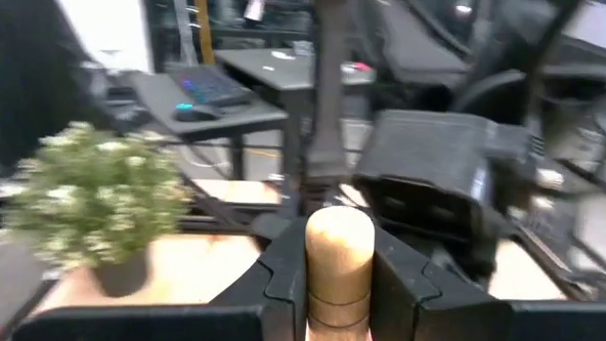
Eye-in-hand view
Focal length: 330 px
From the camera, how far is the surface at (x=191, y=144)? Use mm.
Roughly 871 mm.

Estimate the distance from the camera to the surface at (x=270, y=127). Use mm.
Roughly 1003 mm.

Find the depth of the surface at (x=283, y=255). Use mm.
Roughly 77 mm.

